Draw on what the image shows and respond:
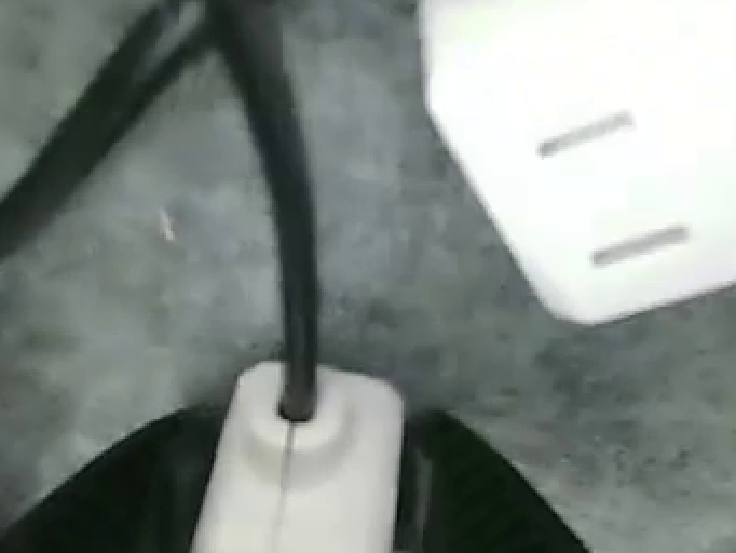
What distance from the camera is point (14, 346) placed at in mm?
117

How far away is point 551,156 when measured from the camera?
74mm

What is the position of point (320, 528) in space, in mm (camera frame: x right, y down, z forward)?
(-5, 27, 103)

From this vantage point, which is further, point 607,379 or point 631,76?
point 607,379

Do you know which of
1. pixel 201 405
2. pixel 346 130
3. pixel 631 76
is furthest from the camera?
pixel 201 405

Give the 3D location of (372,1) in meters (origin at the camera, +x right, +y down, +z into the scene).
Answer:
(0.000, -0.024, 0.085)

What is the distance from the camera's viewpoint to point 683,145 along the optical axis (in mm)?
73

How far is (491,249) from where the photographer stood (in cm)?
9.9

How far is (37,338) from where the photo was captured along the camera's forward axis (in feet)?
0.378

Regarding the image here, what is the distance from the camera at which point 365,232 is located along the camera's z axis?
100mm

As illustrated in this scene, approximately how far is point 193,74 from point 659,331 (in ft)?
0.180

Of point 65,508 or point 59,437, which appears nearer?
point 65,508

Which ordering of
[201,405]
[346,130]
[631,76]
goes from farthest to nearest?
[201,405]
[346,130]
[631,76]

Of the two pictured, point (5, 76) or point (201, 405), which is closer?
point (5, 76)

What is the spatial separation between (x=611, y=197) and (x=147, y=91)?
4.4 centimetres

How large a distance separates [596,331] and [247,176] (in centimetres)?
4.1

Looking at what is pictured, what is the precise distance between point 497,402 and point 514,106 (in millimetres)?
51

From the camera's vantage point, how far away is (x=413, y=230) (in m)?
0.098

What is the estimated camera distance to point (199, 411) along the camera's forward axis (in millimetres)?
120

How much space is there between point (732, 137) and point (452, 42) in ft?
0.071

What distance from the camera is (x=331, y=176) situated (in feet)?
0.314

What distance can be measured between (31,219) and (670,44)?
0.067 meters

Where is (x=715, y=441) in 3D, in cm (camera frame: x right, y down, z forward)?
(3.9, 1.9, 11.1)
